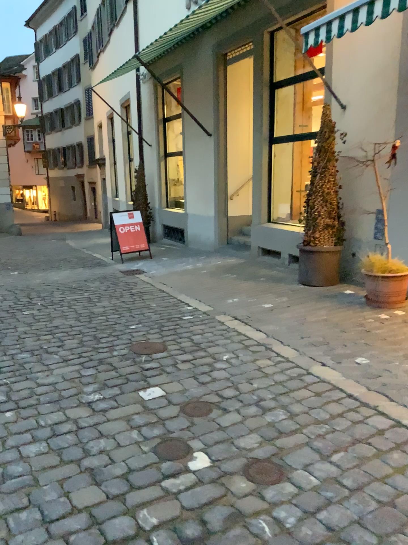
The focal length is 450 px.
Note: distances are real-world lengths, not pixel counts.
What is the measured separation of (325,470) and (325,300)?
298 centimetres

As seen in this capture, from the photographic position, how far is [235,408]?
2.75m

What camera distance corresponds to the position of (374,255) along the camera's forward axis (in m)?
4.66

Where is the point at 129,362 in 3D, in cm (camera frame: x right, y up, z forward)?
(-56, -73, 346)

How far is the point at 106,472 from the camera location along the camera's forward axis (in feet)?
6.98

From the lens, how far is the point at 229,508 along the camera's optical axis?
189cm

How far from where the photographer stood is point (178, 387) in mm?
3041

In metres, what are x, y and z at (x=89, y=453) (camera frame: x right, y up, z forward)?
(-0.58, -0.94, 2.28)

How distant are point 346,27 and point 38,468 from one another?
378 centimetres

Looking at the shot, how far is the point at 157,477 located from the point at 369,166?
11.9 ft

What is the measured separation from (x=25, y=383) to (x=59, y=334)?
1054 mm

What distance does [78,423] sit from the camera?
2561 millimetres

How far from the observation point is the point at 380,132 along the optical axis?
4.25 m

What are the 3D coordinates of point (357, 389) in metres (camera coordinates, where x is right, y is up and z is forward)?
(1.00, -0.80, 2.93)

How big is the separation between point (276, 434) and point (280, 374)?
781 millimetres

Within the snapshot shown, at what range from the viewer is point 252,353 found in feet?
11.9

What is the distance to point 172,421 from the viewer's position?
260 cm

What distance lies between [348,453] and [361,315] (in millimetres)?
2308
